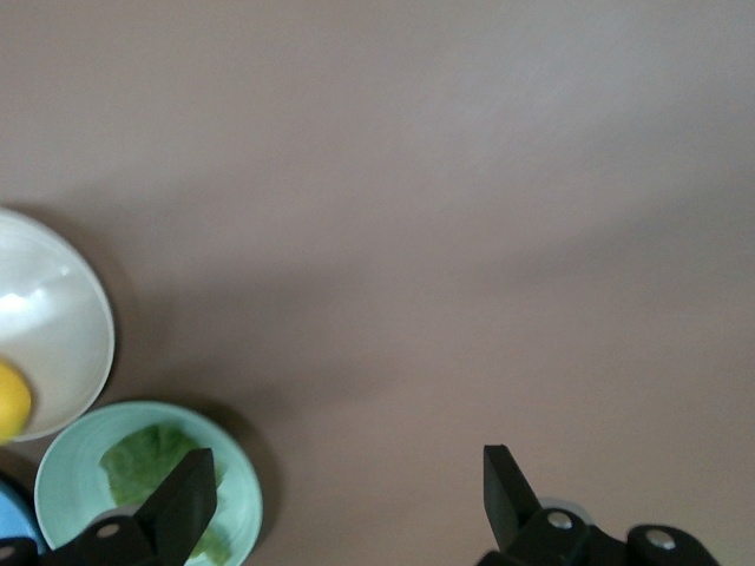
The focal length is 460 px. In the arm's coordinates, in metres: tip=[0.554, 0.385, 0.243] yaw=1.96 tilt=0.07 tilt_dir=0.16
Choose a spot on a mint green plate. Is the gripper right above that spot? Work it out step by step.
Mint green plate: at (71, 472)
Where the gripper would land: (369, 303)
Gap right in the picture: about -0.271 m
Gap up in the picture: about -0.148 m
Picture right, in the arm's axes = (cos(yaw), sin(yaw)) = (cos(1.96), sin(1.96)) = (-0.379, 0.925)
Picture up, in the arm's axes = (-sin(yaw), cos(yaw)) = (-0.925, -0.379)
Move = gap right * picture right + gap up * picture up = -0.271 * (-0.379, 0.925) + (-0.148) * (-0.925, -0.379) = (0.240, -0.195) m
Target = tip + move = (0.554, 0.385) + (0.240, -0.195) = (0.794, 0.190) m
Length of the move = sqrt(0.240^2 + (-0.195)^2) = 0.309 m
Lined up (within 0.02 m)? 0.309 >= 0.02, so no
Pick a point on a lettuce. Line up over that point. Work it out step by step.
Lettuce: at (146, 461)
Where the gripper would land: (369, 303)
Gap right in the picture: about -0.196 m
Gap up in the picture: about -0.133 m
Picture right, in the arm's axes = (cos(yaw), sin(yaw)) = (cos(1.96), sin(1.96)) = (-0.379, 0.925)
Picture up, in the arm's axes = (-sin(yaw), cos(yaw)) = (-0.925, -0.379)
Move = gap right * picture right + gap up * picture up = -0.196 * (-0.379, 0.925) + (-0.133) * (-0.925, -0.379) = (0.197, -0.131) m
Target = tip + move = (0.554, 0.385) + (0.197, -0.131) = (0.751, 0.254) m
Length of the move = sqrt(0.197^2 + (-0.131)^2) = 0.237 m
Lined up to begin with (within 0.02 m)? 0.237 >= 0.02, so no
